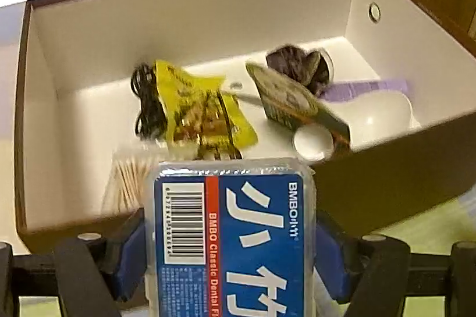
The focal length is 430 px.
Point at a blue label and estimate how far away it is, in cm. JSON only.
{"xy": [230, 237], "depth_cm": 12.8}
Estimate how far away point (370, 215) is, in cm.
28.9
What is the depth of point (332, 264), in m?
0.111
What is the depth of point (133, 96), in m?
0.425
